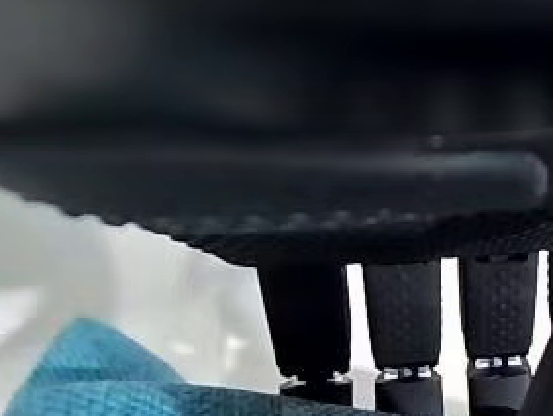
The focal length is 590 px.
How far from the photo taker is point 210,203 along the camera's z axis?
71 millimetres

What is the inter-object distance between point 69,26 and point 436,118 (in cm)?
3.0

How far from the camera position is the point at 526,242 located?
3.07 inches

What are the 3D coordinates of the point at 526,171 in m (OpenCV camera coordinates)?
(0.025, -0.004, 0.059)

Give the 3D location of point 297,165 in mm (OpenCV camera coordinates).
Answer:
(2, -4, 64)

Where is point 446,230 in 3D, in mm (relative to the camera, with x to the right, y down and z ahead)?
(22, 3, 78)

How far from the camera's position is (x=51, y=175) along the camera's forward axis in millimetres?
71

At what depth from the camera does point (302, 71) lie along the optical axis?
5.5 cm

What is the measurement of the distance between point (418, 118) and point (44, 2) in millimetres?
31

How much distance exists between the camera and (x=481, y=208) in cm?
6.6

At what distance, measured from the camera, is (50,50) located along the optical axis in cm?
5.8

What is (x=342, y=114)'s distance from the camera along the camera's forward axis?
0.058 meters

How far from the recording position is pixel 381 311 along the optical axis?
0.135 metres

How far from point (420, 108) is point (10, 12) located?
33 millimetres

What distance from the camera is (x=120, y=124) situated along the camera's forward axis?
0.063 meters
